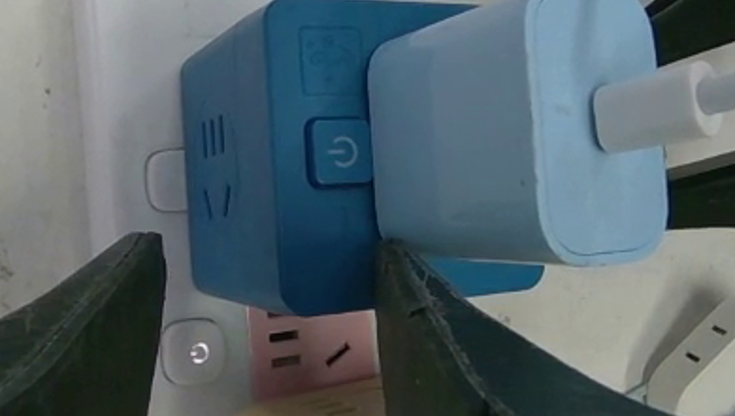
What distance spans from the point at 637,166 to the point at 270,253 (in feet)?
0.213

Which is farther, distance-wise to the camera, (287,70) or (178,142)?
(178,142)

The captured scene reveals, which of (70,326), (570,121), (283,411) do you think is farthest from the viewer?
(283,411)

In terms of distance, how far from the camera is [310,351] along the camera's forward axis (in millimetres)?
207

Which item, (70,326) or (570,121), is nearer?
(70,326)

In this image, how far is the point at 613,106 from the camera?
5.02 inches

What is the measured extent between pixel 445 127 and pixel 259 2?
0.288ft

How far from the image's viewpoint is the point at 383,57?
0.151m

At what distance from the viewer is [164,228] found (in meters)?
0.195

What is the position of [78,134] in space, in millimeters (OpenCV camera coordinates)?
(-79, -20, 214)

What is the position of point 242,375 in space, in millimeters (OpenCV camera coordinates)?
(-31, 41, 201)

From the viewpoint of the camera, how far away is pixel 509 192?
0.428 feet

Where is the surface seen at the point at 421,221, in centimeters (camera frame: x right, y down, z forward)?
(0.9, 0.2, 14.7)

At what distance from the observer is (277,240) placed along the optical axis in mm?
148

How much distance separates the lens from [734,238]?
0.318 meters

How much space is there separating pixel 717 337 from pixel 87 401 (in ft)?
0.792

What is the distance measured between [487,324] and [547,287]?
0.183 metres

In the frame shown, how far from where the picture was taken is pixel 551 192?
0.127 meters

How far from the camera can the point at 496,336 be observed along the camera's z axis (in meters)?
0.099

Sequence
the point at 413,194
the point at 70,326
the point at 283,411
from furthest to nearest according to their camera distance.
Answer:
the point at 283,411, the point at 413,194, the point at 70,326

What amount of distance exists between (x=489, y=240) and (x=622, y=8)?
0.043m

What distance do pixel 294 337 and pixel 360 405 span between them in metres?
0.033

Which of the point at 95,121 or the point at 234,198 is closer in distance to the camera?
the point at 234,198
